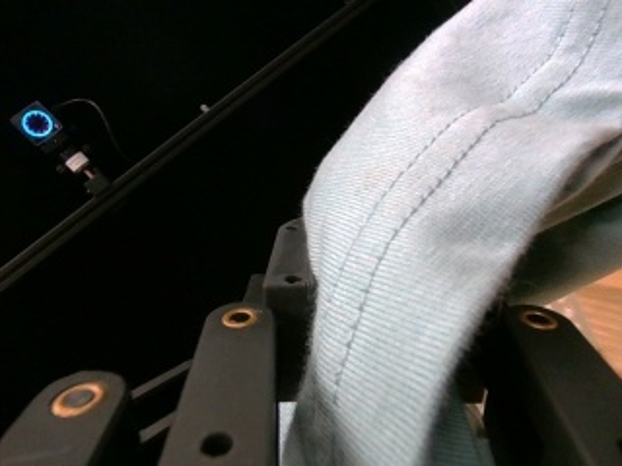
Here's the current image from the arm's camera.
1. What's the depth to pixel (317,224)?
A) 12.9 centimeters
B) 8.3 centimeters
B
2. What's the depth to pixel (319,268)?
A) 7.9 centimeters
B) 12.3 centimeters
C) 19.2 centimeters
A
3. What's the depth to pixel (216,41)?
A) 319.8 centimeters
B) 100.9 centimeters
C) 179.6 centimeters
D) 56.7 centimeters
B
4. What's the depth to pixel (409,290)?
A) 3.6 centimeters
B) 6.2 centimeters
B
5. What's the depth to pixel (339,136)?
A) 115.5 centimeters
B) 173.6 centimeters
A
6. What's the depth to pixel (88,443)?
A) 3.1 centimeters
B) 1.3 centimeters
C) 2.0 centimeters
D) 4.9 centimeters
D
